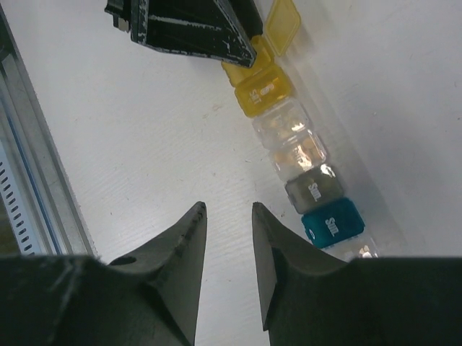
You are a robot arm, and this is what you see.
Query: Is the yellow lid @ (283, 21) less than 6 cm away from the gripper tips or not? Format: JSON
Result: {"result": false}
